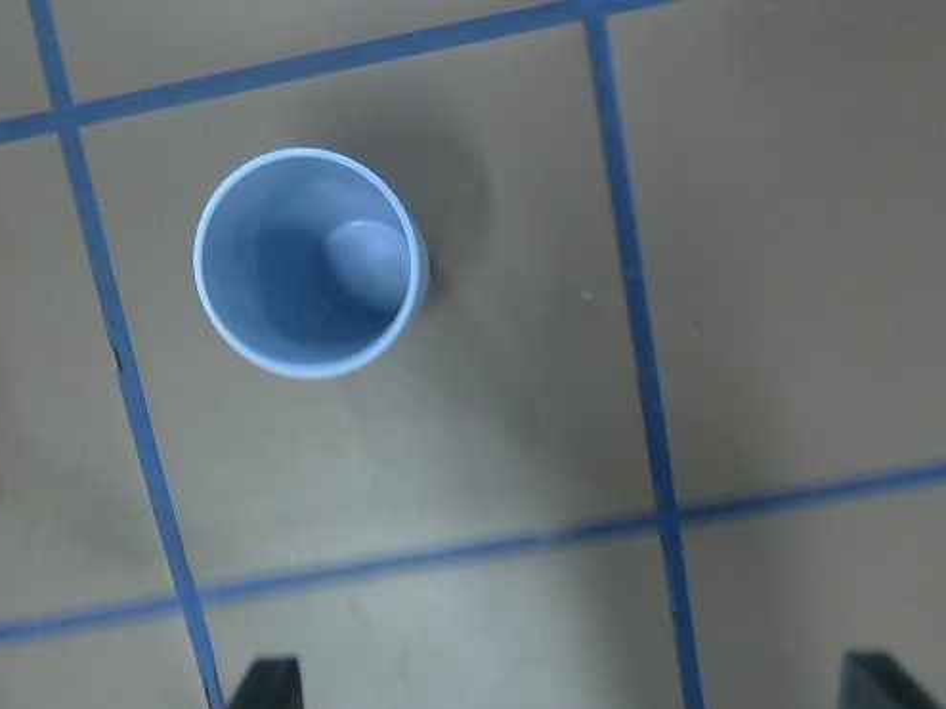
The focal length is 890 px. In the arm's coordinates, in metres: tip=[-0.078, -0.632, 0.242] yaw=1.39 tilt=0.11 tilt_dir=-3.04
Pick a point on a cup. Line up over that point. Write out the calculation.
Cup: pixel (308, 253)
Going straight down, the gripper lands at: (560, 483)
Error right in the image ≈ -0.111 m
Error up in the image ≈ 0.106 m
Image right, in the arm's axes = (cos(yaw), sin(yaw)) = (cos(1.39), sin(1.39)) = (0.180, 0.984)
Image up, in the arm's axes = (-sin(yaw), cos(yaw)) = (-0.984, 0.180)
Move = error right · image right + error up · image up = -0.111 · (0.180, 0.984) + 0.106 · (-0.984, 0.180) = (-0.124, -0.090) m
Goal = tip + move = (-0.078, -0.632) + (-0.124, -0.090) = (-0.202, -0.722) m
Length of the move = √((-0.124)² + (-0.090)²) = 0.153 m
Lined up before the move (within 0.02 m)? 0.153 ≥ 0.02, so no
